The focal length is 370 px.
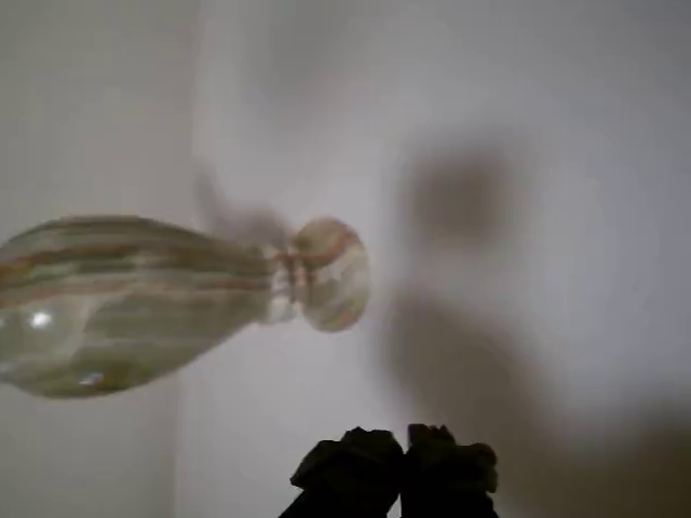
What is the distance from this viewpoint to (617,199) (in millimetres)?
101

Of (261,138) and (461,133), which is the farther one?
(261,138)

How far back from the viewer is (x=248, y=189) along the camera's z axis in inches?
9.77

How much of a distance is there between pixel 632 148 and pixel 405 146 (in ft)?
0.24

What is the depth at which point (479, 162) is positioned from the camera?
0.421 ft

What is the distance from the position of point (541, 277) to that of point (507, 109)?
55 millimetres

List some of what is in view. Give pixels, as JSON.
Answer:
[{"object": "vase", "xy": [140, 301]}]

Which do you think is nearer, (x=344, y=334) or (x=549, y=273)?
(x=549, y=273)

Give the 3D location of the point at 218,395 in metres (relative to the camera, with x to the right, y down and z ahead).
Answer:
(-0.082, 0.096, 0.320)

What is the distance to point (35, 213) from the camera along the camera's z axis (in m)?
0.29

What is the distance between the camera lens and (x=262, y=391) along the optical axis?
0.26m

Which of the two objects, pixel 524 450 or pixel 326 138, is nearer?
pixel 524 450

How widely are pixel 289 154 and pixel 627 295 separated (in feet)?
0.54

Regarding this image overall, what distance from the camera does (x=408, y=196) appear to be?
152mm

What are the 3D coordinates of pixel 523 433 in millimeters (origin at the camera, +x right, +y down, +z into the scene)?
(71, 51, 128)

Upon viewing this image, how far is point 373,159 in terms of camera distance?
164mm

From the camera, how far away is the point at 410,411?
0.537ft
